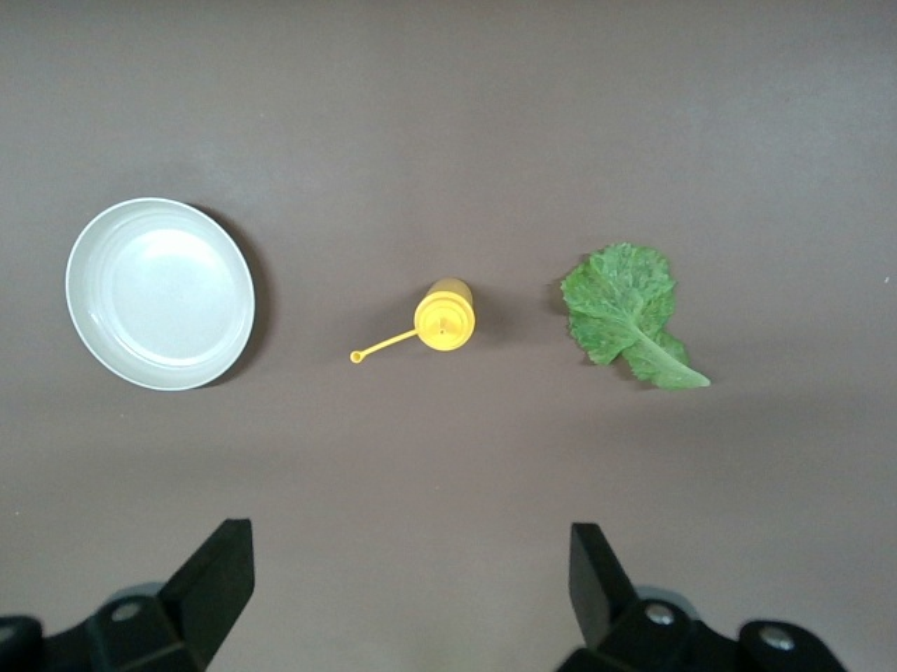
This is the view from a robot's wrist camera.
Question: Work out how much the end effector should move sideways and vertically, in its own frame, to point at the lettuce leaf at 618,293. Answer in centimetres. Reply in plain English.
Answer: In the gripper's frame, pointing the fingers straight at the lettuce leaf at 618,293 calls for a shift of 18.1 centimetres to the right and 6.1 centimetres up.

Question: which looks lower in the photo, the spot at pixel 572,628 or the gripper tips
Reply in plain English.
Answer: The spot at pixel 572,628 is lower in the photo.

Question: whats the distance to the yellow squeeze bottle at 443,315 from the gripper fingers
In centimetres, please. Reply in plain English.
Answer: The distance from the fingertips to the yellow squeeze bottle at 443,315 is 26.4 centimetres.

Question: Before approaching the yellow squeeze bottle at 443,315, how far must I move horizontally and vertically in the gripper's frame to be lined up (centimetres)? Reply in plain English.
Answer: To line the gripper up with the yellow squeeze bottle at 443,315 in its own frame, it should move 0.7 centimetres to the right and 4.8 centimetres up.

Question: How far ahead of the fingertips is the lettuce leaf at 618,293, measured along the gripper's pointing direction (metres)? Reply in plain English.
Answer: The forward offset of the lettuce leaf at 618,293 from the gripper's fingertips along the tool axis is 0.385 metres.

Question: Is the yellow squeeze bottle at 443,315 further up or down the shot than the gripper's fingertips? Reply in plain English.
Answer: The yellow squeeze bottle at 443,315 is further up in the shot.

